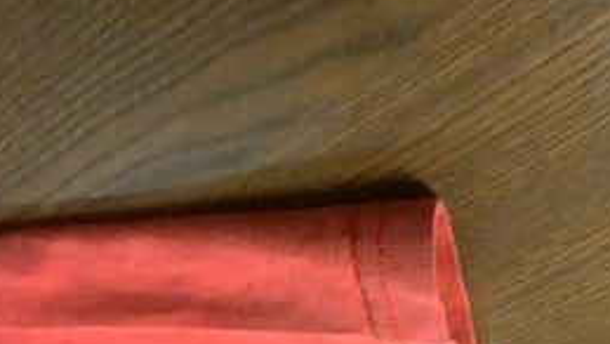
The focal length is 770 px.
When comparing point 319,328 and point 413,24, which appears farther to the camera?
point 319,328

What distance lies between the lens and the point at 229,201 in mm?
193

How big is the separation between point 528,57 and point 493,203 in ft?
0.131

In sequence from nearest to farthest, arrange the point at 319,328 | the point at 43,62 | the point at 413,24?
the point at 413,24 < the point at 43,62 < the point at 319,328

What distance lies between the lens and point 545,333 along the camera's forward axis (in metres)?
0.202

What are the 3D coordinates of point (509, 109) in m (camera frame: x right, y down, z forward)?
(0.045, -0.014, 0.164)

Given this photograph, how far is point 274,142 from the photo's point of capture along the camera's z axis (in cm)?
18.1

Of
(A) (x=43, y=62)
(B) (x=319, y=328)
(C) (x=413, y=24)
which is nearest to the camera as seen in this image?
(C) (x=413, y=24)

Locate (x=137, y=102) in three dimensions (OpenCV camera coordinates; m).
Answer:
(-0.036, -0.016, 0.181)

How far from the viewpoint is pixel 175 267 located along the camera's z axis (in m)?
0.200

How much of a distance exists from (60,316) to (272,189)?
68 millimetres

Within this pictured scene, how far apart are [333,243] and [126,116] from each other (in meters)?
0.056

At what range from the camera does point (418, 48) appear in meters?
0.160

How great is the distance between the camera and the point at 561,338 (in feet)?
0.662

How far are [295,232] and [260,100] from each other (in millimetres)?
36

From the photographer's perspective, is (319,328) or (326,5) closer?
(326,5)

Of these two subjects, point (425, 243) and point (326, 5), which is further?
point (425, 243)

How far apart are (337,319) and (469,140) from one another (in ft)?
0.203

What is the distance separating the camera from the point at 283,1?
0.523 ft

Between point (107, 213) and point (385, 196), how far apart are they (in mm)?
69

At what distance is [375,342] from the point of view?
206 mm

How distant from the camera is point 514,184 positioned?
0.576ft

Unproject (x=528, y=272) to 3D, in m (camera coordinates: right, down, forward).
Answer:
(0.057, 0.026, 0.190)
